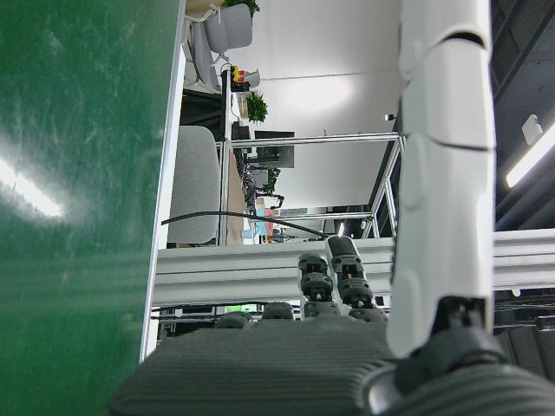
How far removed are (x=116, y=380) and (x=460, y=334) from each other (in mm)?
244

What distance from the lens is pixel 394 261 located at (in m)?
0.074

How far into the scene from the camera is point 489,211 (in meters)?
0.068

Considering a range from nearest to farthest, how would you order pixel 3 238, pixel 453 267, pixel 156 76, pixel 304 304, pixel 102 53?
pixel 453 267 → pixel 3 238 → pixel 304 304 → pixel 102 53 → pixel 156 76

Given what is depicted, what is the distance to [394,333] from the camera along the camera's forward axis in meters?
0.072

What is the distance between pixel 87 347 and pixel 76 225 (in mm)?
65

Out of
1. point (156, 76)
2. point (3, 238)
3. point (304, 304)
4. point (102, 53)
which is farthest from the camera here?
point (156, 76)

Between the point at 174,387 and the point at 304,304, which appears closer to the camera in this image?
the point at 174,387

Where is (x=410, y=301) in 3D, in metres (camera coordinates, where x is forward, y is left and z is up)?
(0.068, -0.022, -0.015)

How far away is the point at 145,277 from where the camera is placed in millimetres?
305

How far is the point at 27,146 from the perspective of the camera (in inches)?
6.41

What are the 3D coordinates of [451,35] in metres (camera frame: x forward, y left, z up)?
(0.073, -0.031, 0.032)

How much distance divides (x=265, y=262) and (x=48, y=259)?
0.287 metres

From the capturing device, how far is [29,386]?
163mm

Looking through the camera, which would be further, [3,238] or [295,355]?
[3,238]

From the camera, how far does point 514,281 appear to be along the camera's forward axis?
1.410 ft

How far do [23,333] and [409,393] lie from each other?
0.154 meters

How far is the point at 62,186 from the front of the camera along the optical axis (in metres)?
0.190

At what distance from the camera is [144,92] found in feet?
1.025

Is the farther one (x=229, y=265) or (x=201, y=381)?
(x=229, y=265)

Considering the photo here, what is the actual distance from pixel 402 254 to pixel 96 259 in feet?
0.648

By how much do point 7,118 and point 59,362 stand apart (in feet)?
0.363

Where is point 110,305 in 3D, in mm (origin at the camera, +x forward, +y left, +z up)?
(242, 101, -57)
